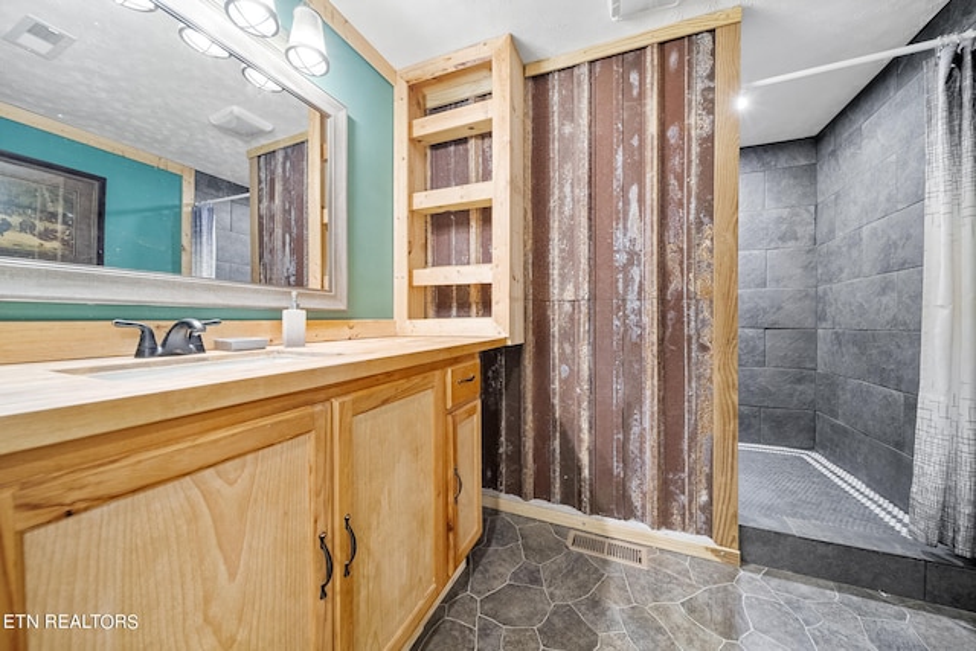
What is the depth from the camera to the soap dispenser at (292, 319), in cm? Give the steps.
Edge pixels: (294, 290), (294, 347)
True size parallel to the image plane ≈ 20.7 cm
Size in pixels = 347 - 290 = 57 px
Focal length ≈ 360 px
Distance = focal length · true size / size in pixels = 360 · 20.7 / 57 = 130.7 cm
